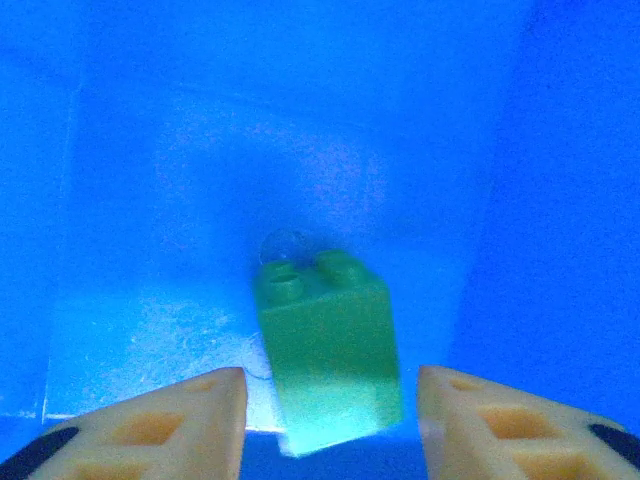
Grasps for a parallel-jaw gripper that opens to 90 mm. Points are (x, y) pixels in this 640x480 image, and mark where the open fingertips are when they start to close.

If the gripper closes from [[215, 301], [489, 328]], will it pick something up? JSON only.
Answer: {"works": false, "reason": "blocked"}

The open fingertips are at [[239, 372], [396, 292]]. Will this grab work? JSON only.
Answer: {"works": true}

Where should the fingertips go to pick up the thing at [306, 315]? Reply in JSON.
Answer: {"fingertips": [[225, 348], [401, 307]]}

